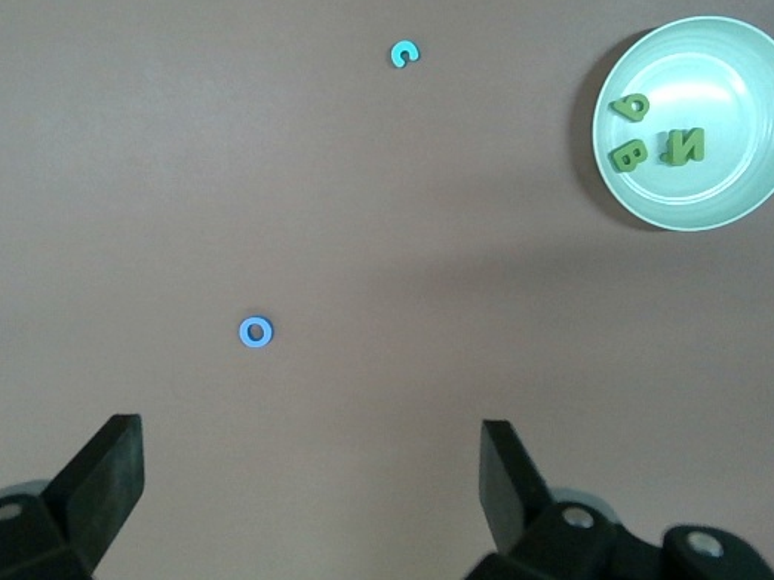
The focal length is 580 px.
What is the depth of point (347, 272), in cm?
58.3
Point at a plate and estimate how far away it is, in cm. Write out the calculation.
Location: (702, 101)
Edges: (627, 51), (770, 194)
Apparent size = sqrt((770 - 627)^2 + (194 - 51)^2) = 202 px
True size: about 19.6 cm
Distance = focal length * true size / apparent size = 580 * 19.6 / 202 = 56.3 cm
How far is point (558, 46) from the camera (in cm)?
54.9
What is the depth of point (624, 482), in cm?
61.5
